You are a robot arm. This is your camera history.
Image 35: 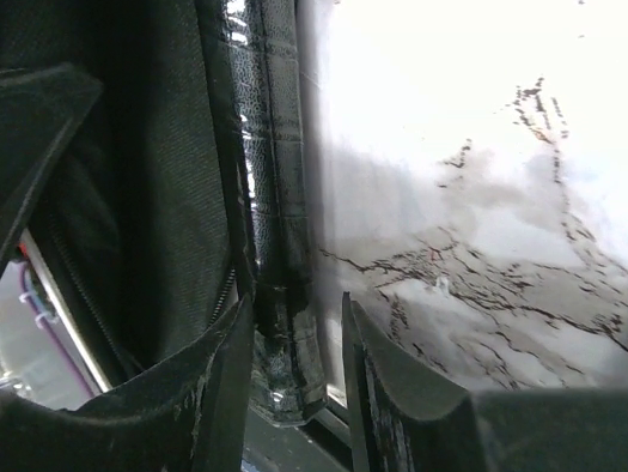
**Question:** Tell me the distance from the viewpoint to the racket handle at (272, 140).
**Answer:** about 13.0 cm

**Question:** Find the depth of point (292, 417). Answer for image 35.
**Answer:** about 15.9 cm

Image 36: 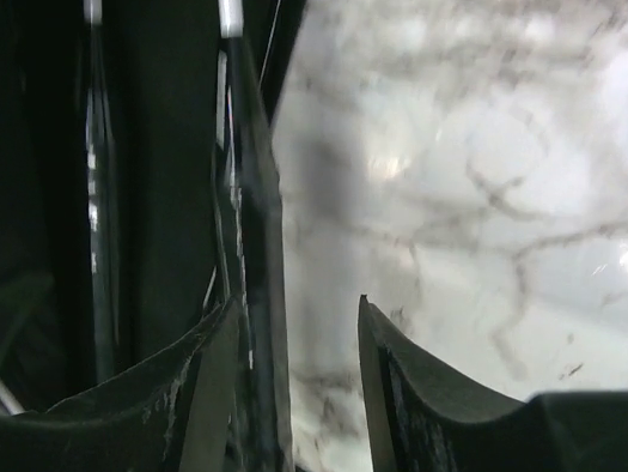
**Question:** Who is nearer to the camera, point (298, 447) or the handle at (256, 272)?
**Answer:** the handle at (256, 272)

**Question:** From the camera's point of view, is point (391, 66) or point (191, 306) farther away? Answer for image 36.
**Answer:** point (191, 306)

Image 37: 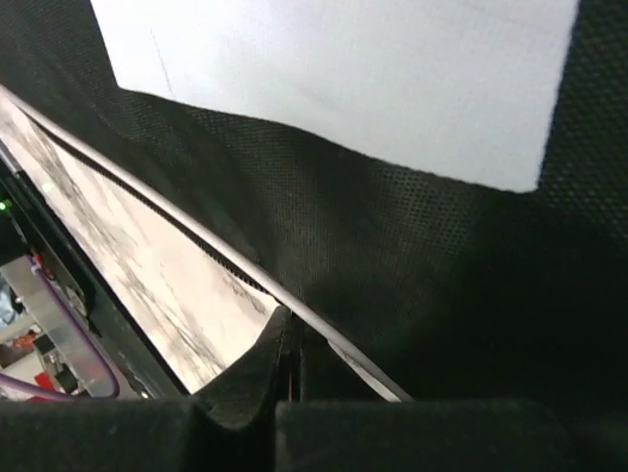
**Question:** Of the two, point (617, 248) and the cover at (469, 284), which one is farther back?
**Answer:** the cover at (469, 284)

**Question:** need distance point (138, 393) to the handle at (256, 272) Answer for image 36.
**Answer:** about 9.4 cm

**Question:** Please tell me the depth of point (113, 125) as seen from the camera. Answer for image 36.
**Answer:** about 22.7 cm

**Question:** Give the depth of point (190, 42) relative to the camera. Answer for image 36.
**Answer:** about 20.7 cm

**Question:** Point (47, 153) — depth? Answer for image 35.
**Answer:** about 13.8 cm

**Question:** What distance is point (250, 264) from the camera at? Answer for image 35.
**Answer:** about 14.2 cm

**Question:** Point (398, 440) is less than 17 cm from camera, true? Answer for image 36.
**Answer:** yes

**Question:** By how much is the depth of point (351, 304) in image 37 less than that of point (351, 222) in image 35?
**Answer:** 2.6 cm

